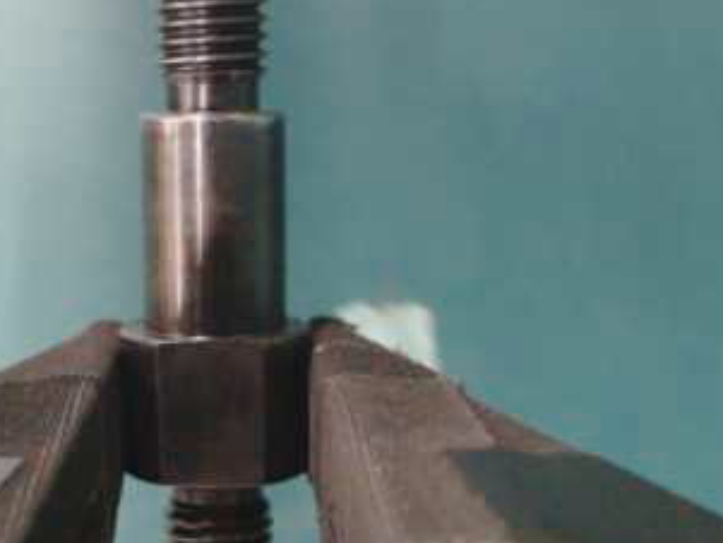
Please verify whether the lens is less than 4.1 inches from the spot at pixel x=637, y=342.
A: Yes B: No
B: No

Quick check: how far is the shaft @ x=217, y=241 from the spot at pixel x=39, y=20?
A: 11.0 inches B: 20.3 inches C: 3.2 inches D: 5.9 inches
C: 3.2 inches

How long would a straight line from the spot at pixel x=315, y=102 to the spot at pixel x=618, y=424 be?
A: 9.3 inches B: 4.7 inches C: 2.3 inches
C: 2.3 inches

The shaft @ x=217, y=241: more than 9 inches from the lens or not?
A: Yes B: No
B: No

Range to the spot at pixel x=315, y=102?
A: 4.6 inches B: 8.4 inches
B: 8.4 inches

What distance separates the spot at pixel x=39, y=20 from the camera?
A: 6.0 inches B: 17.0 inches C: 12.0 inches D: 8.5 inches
D: 8.5 inches

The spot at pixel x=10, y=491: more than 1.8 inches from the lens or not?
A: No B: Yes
B: Yes

